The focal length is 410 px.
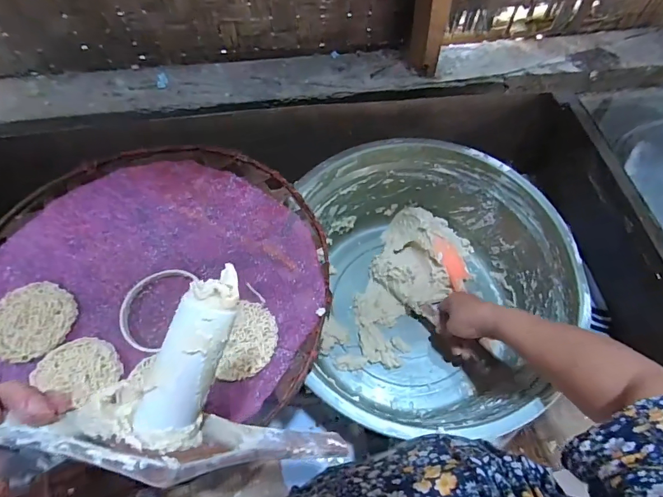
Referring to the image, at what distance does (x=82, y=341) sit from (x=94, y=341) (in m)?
0.013

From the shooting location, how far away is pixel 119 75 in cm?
77.5

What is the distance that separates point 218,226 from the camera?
0.509m

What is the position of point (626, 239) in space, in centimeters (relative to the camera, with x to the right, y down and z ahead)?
(43.1, -1.4, 56.6)

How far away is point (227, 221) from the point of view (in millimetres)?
511

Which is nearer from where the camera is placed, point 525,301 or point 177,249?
point 177,249

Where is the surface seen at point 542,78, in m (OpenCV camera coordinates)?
(0.429, -0.345, 0.805)

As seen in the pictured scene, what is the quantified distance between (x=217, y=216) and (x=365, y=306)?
0.277 meters

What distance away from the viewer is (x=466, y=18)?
792 mm

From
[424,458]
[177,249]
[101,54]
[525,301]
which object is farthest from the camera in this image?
[101,54]

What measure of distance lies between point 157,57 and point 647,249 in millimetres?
864

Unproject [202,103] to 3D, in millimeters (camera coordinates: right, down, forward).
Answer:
(-219, -252, 742)

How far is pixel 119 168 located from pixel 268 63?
1.259 feet

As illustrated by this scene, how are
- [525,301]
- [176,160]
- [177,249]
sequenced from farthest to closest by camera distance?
1. [525,301]
2. [176,160]
3. [177,249]

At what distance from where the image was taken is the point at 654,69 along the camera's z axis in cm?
81.8

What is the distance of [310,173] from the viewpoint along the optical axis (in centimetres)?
59.6

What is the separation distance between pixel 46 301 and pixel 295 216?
0.887ft

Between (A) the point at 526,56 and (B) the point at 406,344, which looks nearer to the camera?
(B) the point at 406,344

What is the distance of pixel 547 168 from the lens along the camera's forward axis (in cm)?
72.2

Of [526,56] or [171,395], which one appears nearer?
[171,395]

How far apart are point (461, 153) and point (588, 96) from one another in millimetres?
437

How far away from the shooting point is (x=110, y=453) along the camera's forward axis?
22.5 cm

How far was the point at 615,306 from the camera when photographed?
0.634 metres
